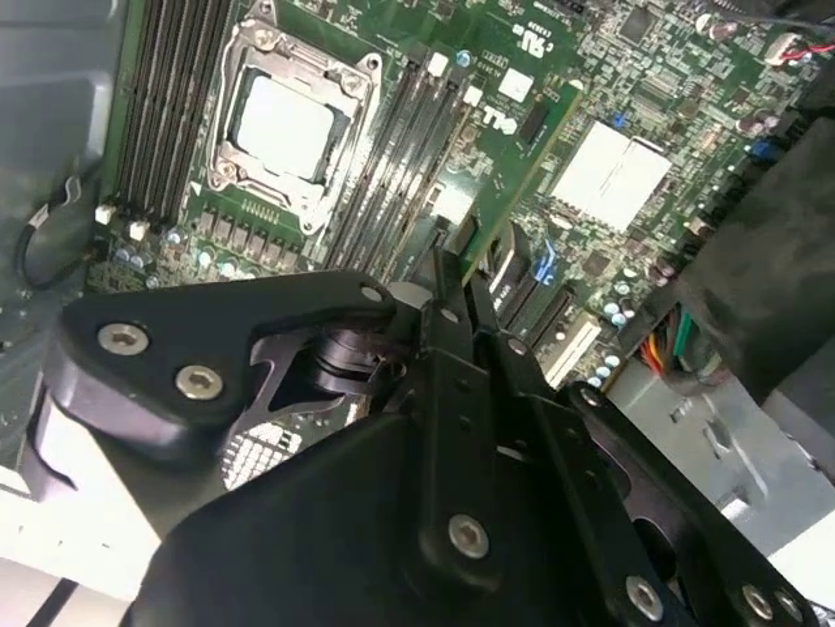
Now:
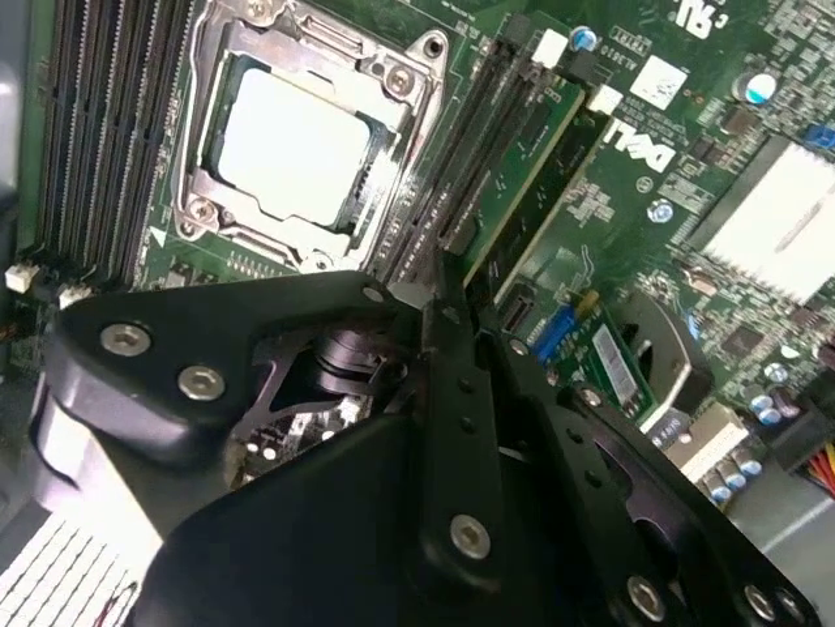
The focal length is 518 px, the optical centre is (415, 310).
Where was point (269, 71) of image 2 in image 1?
[270, 77]
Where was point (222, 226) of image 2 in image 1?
[239, 180]
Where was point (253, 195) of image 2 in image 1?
[260, 158]
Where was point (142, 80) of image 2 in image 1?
[190, 83]
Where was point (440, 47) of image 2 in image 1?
[377, 63]
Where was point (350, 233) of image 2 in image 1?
[323, 184]
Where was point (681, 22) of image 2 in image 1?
[525, 48]
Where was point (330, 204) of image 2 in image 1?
[309, 164]
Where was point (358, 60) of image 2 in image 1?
[325, 71]
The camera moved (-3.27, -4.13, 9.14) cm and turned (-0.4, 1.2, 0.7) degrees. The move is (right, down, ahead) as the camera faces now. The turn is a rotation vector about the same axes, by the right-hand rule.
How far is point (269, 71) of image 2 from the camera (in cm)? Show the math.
Same point in image 1: (270, 77)
Lens distortion: small
With the camera's turn undone = (270, 77) rotated by (0.4, -1.2, -0.7) degrees = (255, 73)
Shift in x = 255 - 269 = -14 px
Pixels from centre = 255 - 415 = -160 px
Depth = (focal length * move right - pixels from centre * move ahead) / shift = (518 * (-3.27) - (-160) * 9.14) / (-14) = (-1693.86 - (-1462.4)) / (-14) = -231.46 / (-14) = 16.5 cm
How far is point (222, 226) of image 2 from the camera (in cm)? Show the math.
Same point in image 1: (239, 180)
Lens distortion: small
With the camera's turn undone = (239, 180) rotated by (0.4, -1.2, -0.7) degrees = (225, 177)
Shift in y = 177 - 226 = -49 px
Pixels from centre = 177 - 310 = -133 px
Depth = (focal length * move down - pixels from centre * move ahead) / shift = (518 * (-4.13) - (-133) * 9.14) / (-49) = (-2139.34 - (-1215.62)) / (-49) = -923.72 / (-49) = 18.9 cm
